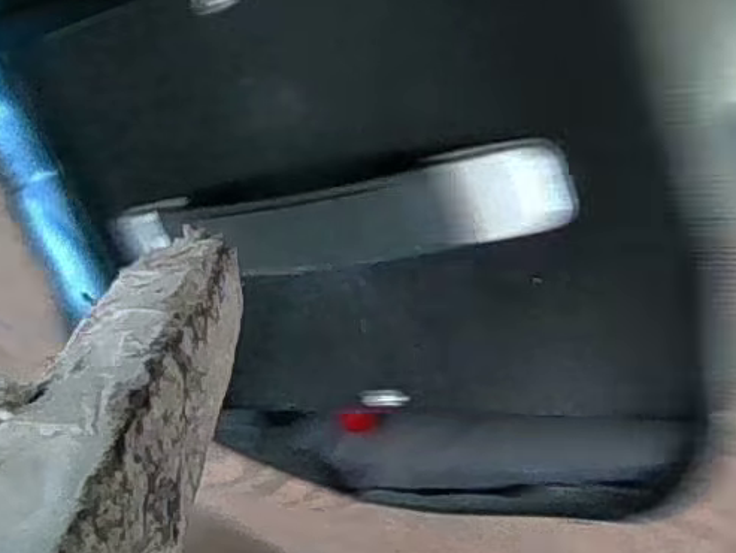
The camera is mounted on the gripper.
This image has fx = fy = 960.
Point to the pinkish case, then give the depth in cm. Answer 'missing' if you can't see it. missing
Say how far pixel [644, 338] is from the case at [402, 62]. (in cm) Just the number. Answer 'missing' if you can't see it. 11
